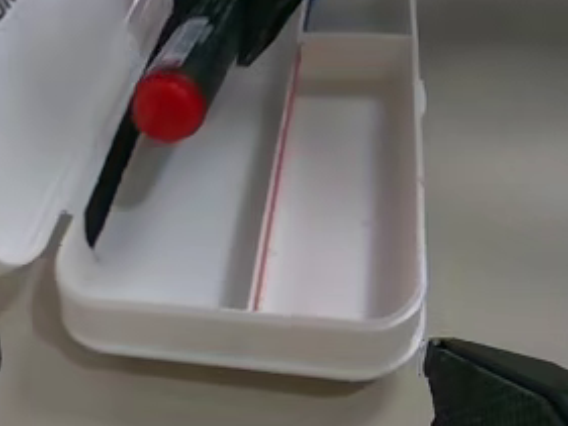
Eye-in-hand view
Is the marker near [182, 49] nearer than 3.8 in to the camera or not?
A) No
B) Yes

A

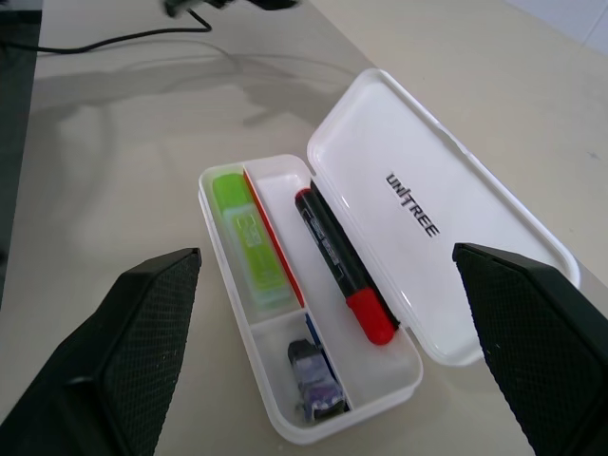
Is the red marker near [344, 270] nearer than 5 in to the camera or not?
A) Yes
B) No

B

